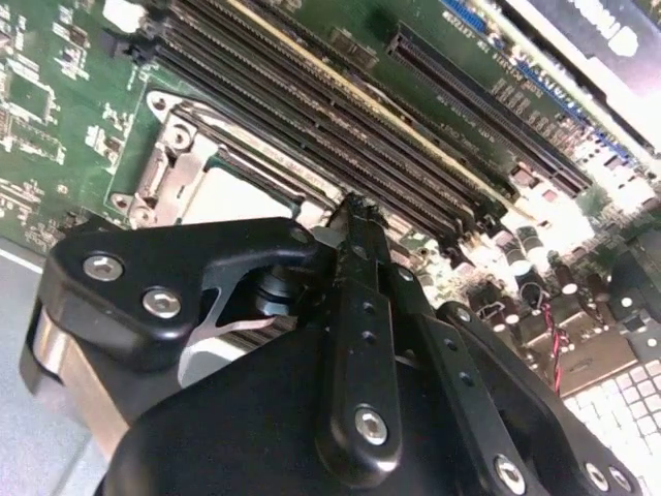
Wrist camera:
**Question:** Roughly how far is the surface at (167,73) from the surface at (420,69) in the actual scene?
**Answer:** My estimate is 9.0cm.

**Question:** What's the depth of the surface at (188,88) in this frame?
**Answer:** 15.1cm or so.

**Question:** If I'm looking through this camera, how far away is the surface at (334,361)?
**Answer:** Approximately 7.3cm.

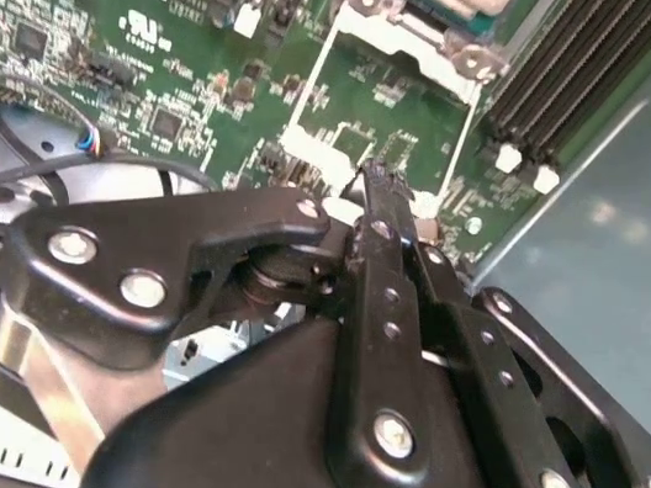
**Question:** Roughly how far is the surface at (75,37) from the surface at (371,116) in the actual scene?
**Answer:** My estimate is 12.0cm.

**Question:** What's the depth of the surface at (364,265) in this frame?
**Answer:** 9.8cm or so.

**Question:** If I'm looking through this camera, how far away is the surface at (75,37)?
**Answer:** Approximately 18.9cm.

